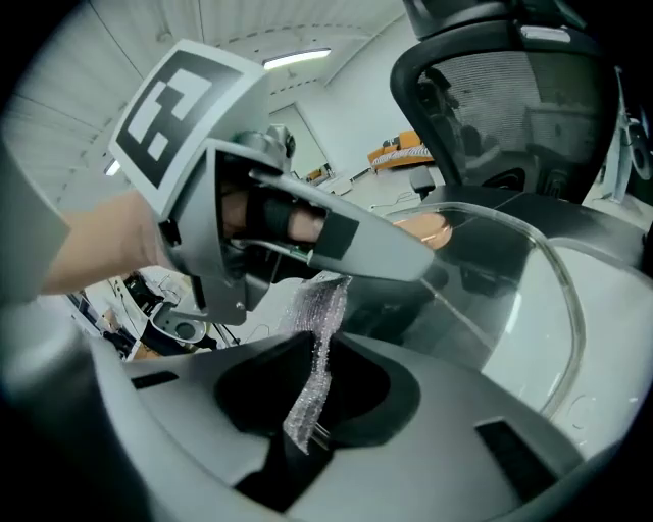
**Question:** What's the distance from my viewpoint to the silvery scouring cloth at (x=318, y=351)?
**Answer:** Approx. 7.9 centimeters

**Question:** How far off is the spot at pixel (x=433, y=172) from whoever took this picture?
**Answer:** Approx. 202.0 centimeters

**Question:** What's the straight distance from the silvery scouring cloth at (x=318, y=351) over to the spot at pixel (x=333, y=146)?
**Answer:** Approx. 458.1 centimeters

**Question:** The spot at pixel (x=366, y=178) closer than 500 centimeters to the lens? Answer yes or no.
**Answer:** Yes

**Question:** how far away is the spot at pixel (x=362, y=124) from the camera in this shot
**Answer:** Approx. 305.1 centimeters

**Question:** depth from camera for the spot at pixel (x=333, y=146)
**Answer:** Approx. 353.3 centimeters

